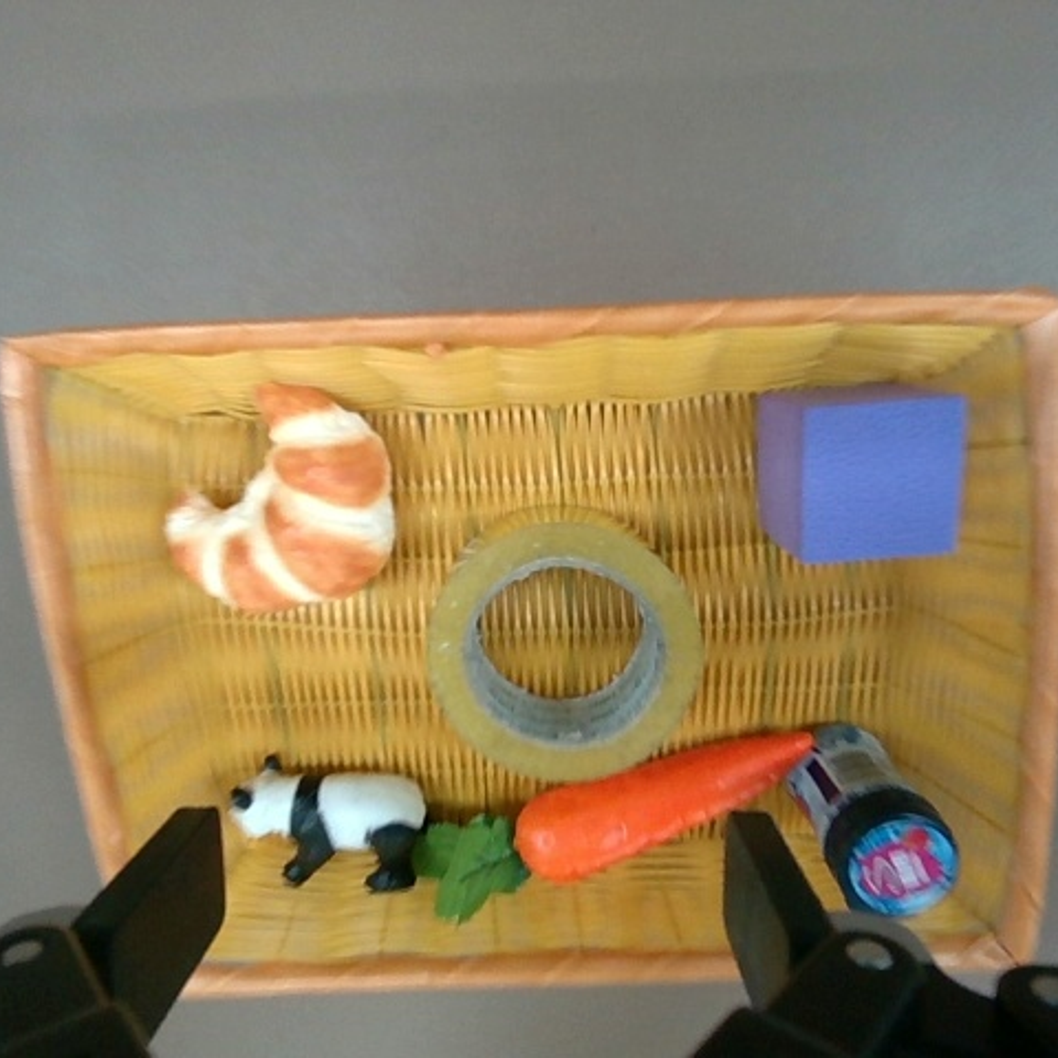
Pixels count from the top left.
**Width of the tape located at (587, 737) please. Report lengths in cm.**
~11.3 centimetres

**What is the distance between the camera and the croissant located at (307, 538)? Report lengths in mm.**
~336 millimetres

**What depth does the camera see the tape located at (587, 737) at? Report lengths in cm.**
~36.3 centimetres

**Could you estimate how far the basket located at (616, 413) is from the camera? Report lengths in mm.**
~379 millimetres

